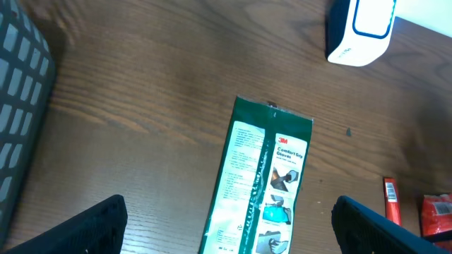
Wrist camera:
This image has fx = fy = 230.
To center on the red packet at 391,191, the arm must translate right.
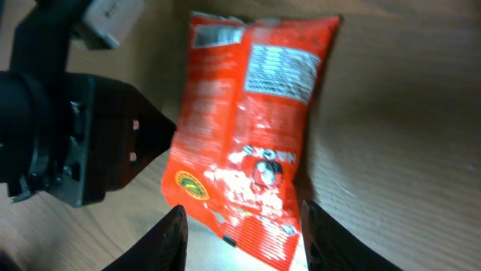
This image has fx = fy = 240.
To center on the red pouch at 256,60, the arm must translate right.
